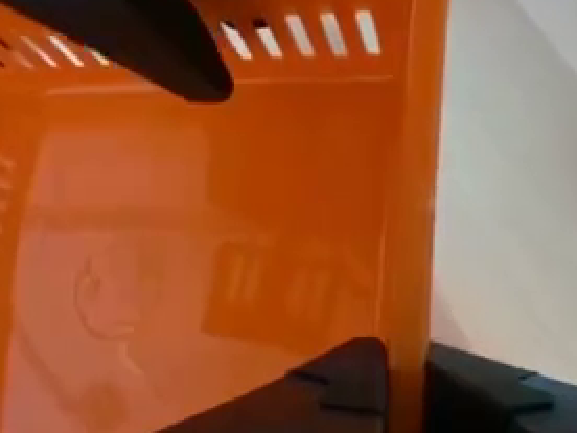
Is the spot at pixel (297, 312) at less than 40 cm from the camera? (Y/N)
Y
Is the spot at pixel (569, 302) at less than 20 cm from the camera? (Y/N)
N
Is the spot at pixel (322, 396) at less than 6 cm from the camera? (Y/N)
N
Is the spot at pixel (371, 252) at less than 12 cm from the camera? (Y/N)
N
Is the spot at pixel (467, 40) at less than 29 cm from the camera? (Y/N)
N
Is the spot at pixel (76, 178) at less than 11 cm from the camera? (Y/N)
N
